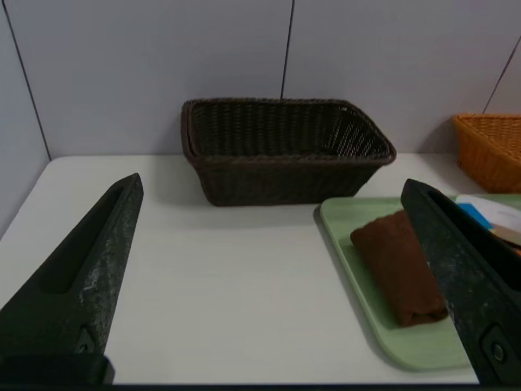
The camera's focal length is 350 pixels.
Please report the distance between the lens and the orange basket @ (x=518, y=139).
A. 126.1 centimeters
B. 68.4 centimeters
B
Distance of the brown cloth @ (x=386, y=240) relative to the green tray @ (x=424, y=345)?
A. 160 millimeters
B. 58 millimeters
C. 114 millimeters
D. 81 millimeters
C
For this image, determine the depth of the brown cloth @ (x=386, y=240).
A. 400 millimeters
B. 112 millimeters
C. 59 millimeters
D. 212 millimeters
A
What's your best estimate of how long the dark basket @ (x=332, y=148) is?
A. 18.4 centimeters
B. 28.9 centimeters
B
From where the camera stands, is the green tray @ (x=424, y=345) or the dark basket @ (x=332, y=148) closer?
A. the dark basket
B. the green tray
B
